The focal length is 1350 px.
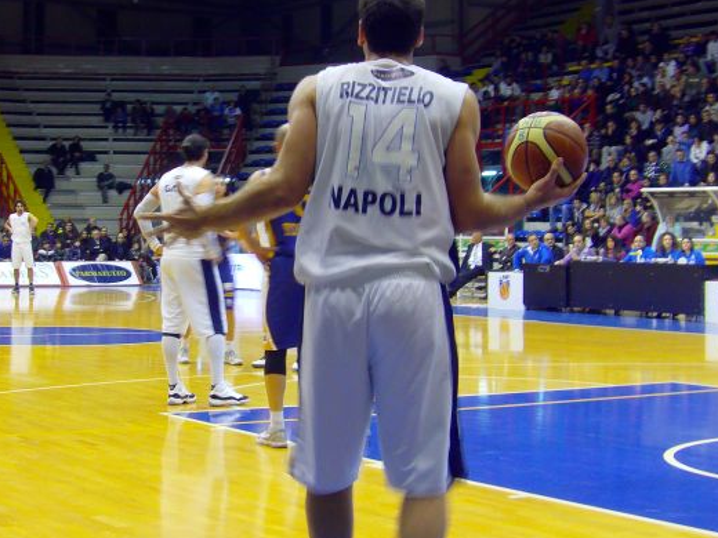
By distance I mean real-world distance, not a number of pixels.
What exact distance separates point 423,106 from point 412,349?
67 centimetres

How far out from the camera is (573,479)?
7.23 metres

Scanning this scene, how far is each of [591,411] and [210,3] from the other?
1438 inches

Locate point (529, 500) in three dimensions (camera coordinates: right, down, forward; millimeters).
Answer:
(823, 1122, 6672)

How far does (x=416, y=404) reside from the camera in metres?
3.66

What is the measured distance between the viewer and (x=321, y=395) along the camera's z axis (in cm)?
368

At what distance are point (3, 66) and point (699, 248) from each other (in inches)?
979

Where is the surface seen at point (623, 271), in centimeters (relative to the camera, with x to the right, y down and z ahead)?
(407, 3, 2125)

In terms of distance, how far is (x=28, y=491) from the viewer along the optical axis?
261 inches

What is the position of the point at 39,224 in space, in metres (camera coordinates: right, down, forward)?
(-8.29, -1.16, 34.59)

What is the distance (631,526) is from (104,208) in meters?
31.5

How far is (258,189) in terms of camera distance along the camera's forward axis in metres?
3.76

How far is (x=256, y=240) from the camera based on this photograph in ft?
25.6

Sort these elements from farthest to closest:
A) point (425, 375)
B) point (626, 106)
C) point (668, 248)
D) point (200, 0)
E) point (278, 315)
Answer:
point (200, 0), point (626, 106), point (668, 248), point (278, 315), point (425, 375)

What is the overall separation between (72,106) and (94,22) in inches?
193

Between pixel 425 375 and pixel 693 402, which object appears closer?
pixel 425 375

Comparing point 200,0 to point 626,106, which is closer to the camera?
point 626,106

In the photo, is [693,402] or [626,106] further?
[626,106]

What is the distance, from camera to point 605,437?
28.3 feet

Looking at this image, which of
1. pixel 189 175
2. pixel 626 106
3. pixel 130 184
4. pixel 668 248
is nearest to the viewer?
pixel 189 175

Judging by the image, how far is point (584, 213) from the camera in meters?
25.6

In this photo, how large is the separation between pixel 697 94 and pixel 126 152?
55.2 ft

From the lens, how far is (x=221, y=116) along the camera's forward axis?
37856 mm
